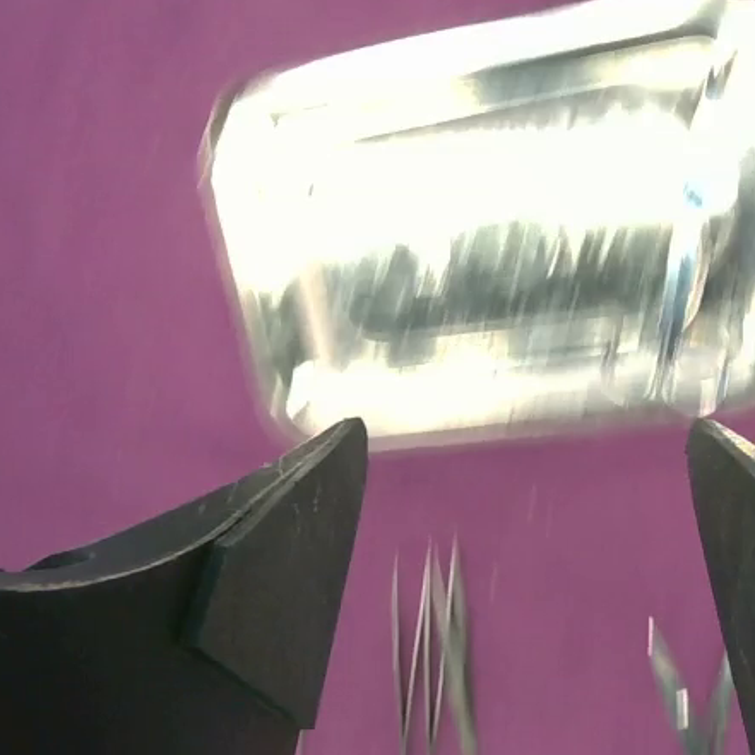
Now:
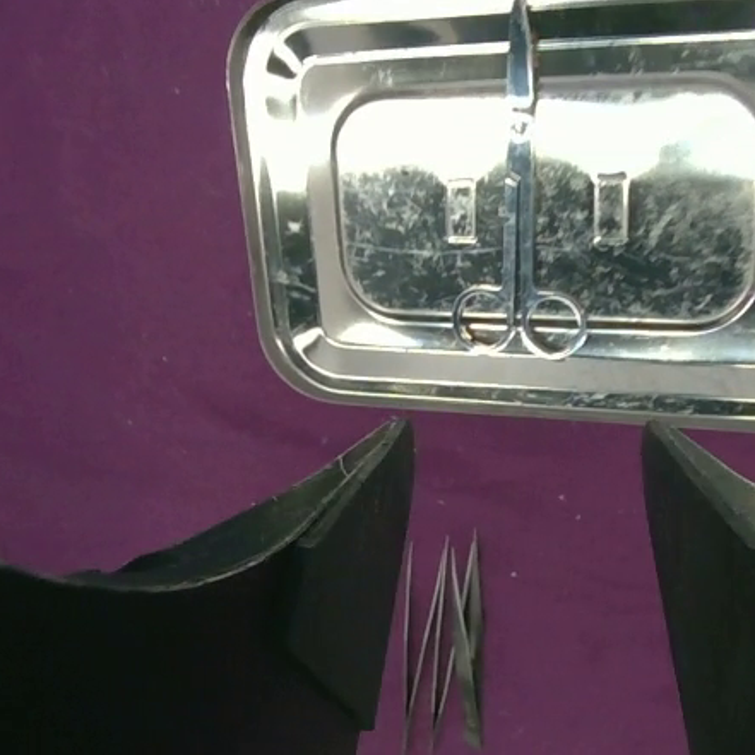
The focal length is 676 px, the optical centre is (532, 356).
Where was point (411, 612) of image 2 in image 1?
[399, 618]
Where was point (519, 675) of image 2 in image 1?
[507, 671]
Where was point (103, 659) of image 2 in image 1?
on the gripper
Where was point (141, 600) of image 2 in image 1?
on the gripper
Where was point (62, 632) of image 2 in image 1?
on the gripper
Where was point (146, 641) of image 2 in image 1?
on the gripper
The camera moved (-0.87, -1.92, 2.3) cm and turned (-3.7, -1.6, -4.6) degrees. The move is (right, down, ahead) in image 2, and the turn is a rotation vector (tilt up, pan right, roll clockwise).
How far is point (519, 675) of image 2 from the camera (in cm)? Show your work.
In image 1: (507, 671)
Lens distortion: small
With the camera's turn undone = (507, 671) rotated by (3.7, 1.6, 4.6) degrees = (504, 617)
Parallax in y = 617 - 675 = -58 px
Pixels from centre = 617 - 356 = 261 px
Depth = (focal length × move down - pixels from centre × move ahead) / parallax = (676 × (-1.92) - 261 × 2.3) / (-58) = (-1297.92 - 600.3) / (-58) = -1898.22 / (-58) = 32.7 cm
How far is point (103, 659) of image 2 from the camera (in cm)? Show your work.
In image 1: it moves with the camera, so can't triangulate
Estimated depth ≈ 4.8 cm
